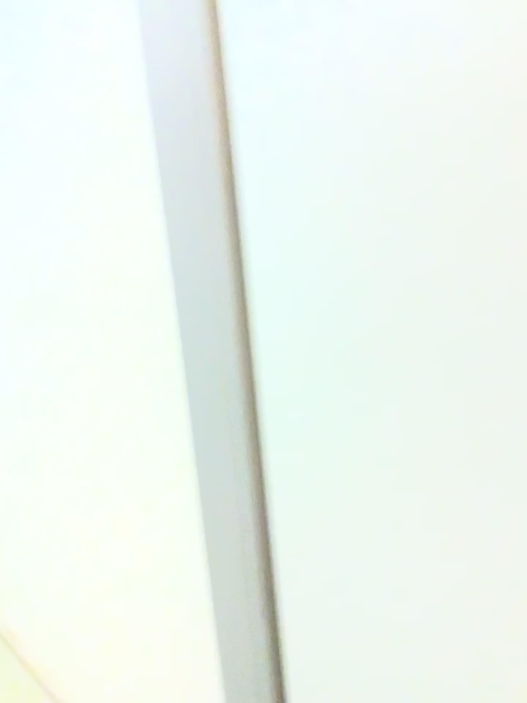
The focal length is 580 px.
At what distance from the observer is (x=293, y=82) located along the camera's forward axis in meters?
0.45

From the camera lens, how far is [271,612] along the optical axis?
72cm

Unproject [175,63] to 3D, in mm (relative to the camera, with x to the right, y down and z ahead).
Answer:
(-98, -318, 661)

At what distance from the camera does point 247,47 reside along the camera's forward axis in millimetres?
511

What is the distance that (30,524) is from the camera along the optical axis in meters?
1.57

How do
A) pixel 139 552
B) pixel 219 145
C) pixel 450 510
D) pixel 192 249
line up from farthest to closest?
1. pixel 139 552
2. pixel 192 249
3. pixel 219 145
4. pixel 450 510

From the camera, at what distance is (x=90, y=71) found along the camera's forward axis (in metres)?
0.90

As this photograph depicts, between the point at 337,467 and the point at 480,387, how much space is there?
0.69ft

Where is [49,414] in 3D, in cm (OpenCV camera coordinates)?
(-47, 16, 130)

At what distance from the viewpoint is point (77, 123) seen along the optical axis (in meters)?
0.96

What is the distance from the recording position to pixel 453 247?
30 centimetres

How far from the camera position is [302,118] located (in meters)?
0.46

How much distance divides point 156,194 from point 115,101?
25 centimetres

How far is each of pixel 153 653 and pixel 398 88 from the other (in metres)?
1.22

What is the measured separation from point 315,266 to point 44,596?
4.98 ft

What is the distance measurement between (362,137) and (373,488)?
0.82ft

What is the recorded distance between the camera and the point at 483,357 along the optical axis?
0.96 ft

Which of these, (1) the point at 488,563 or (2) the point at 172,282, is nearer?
(1) the point at 488,563

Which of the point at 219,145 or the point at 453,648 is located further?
the point at 219,145

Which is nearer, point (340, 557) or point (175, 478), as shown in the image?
point (340, 557)

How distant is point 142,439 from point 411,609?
711 millimetres

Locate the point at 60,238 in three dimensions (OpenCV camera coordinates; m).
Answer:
(-0.38, -0.20, 1.09)

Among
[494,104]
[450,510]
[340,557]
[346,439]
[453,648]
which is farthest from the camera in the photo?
[340,557]
